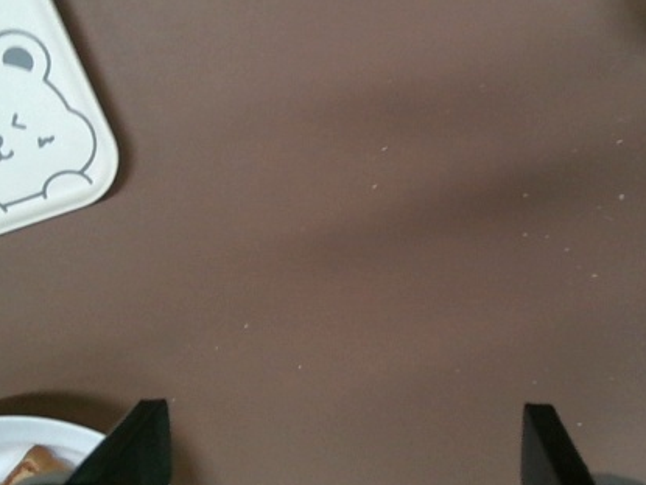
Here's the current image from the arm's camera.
### What's the distance between the surface at (330, 400) and the surface at (330, 185) (mm)? Answer in a sentence.
The 3D distance between the surface at (330, 400) and the surface at (330, 185) comes to 164 mm.

### depth of the surface at (330, 400)
(Unit: mm) Answer in a sentence.
The z-distance from the camera to the surface at (330, 400) is 460 mm.

### distance from camera to the surface at (254, 282) (mm)? Answer in a sentence.
The range from the camera to the surface at (254, 282) is 429 mm.

### Tell me the distance between the camera and the surface at (330, 185). (Unit: mm) Answer in a sentence.
By my estimate, the surface at (330, 185) is 408 mm from the camera.

### Estimate depth: the surface at (172, 14). (Unit: mm) Answer in a sentence.
Along the camera's viewing axis, the surface at (172, 14) is 372 mm out.

### What is the distance between the camera and the surface at (436, 344) (mm)? Answer in a sentence.
The surface at (436, 344) sits 448 mm from the camera.

